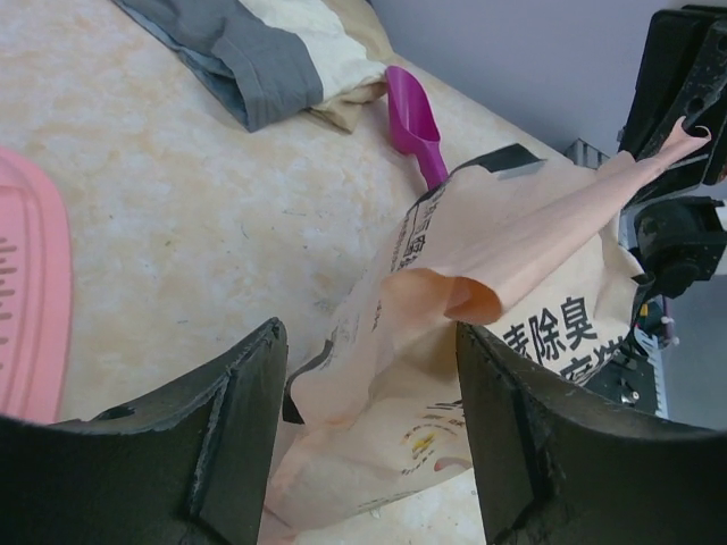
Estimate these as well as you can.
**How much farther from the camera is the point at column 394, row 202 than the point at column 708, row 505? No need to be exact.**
Approximately 46 centimeters.

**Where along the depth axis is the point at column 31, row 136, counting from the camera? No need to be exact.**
Its depth is about 37 centimeters.

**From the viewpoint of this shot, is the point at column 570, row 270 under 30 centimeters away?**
yes

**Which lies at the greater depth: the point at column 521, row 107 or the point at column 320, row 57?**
The point at column 521, row 107 is the farther one.

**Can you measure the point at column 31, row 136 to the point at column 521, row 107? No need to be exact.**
Approximately 67 centimeters.

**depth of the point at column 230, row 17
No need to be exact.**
Approximately 47 centimeters.

